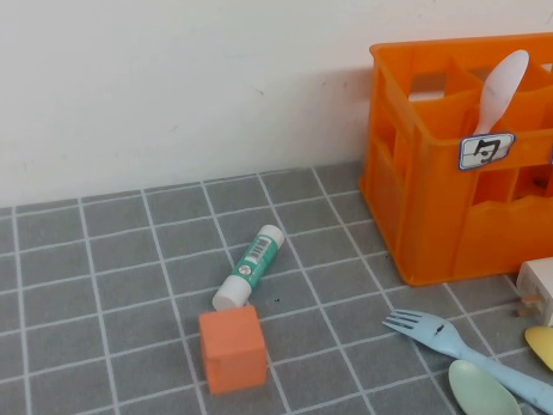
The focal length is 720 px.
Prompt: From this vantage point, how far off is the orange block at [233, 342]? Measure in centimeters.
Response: About 45.2 centimeters

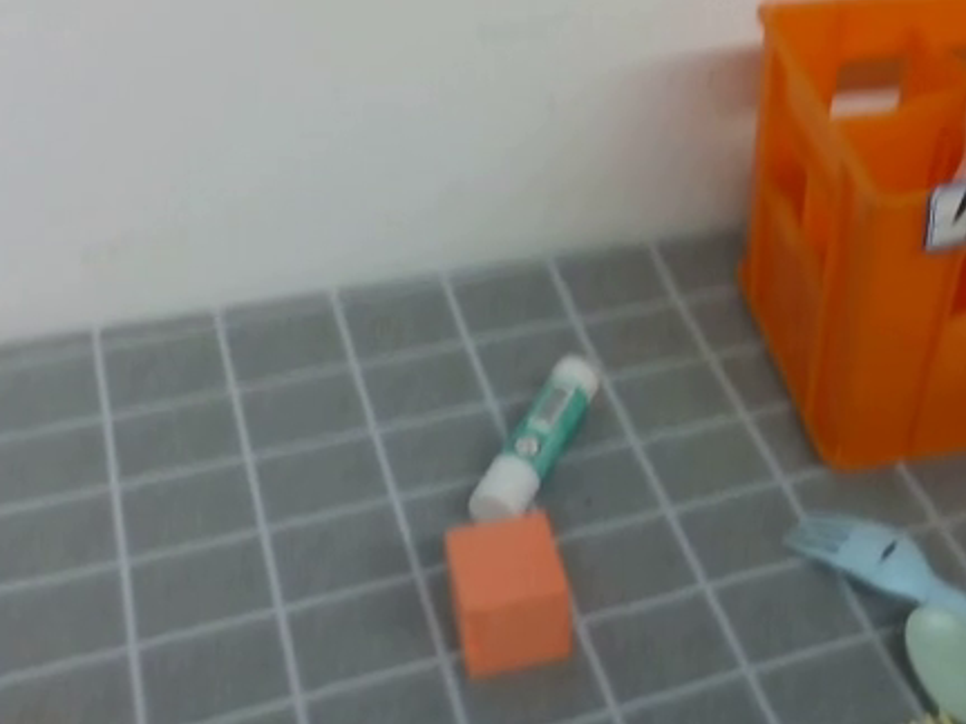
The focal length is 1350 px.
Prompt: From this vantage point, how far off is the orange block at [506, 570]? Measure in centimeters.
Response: About 46.4 centimeters

